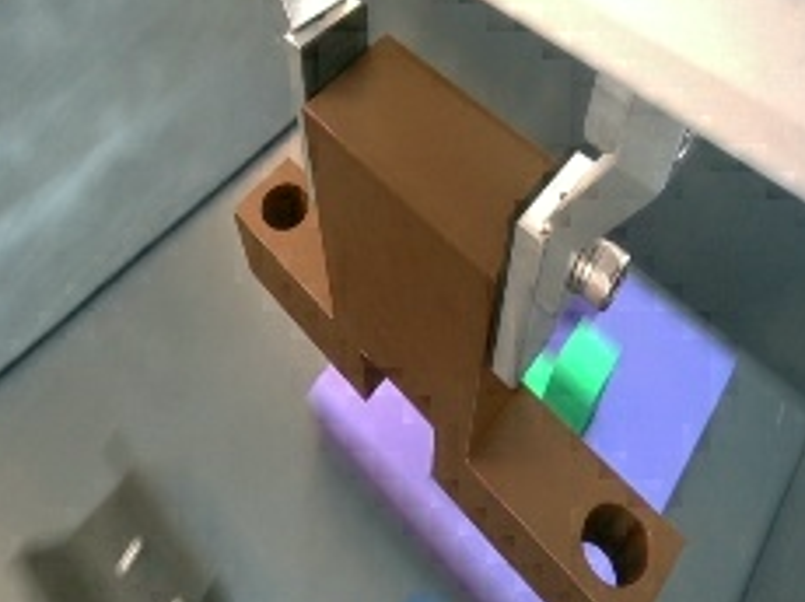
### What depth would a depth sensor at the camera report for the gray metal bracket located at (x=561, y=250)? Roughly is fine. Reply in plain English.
Along the camera's viewing axis, the gray metal bracket located at (x=561, y=250) is 11 centimeters out.

